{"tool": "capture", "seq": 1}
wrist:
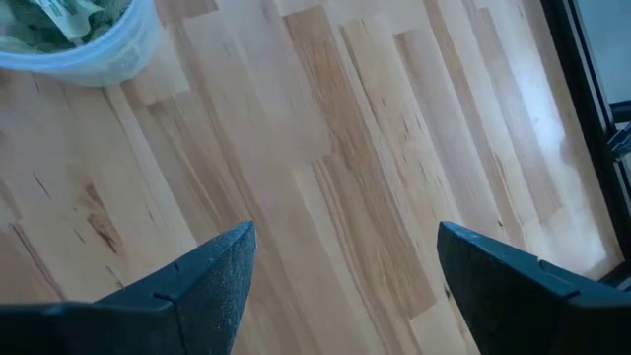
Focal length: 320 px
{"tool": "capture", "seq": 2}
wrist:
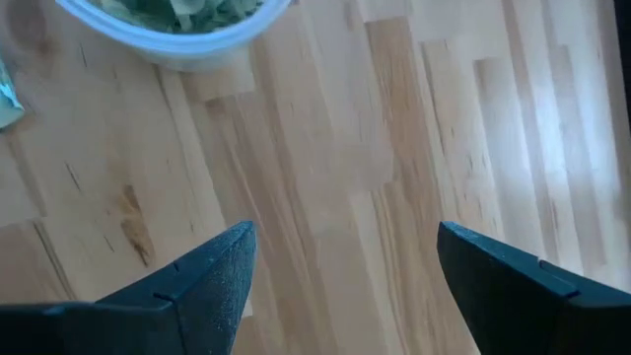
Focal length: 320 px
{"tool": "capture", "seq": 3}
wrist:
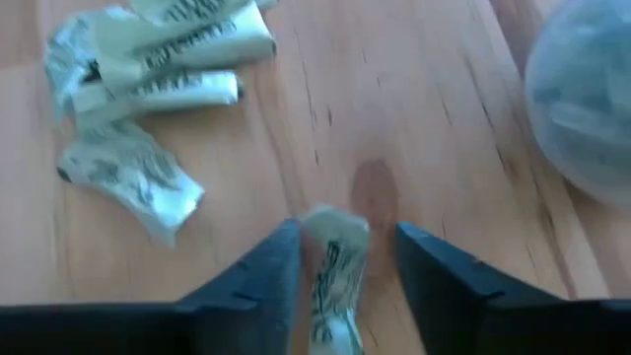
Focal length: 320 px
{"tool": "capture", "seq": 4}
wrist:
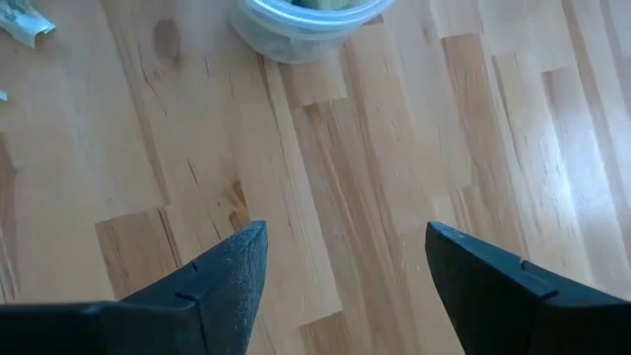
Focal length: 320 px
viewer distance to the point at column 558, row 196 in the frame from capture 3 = 10.2 cm
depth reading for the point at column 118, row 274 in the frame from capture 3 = 10.3 cm
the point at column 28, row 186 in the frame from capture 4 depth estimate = 18.0 cm
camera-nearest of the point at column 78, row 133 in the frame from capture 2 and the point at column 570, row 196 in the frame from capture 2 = the point at column 78, row 133 in the frame from capture 2
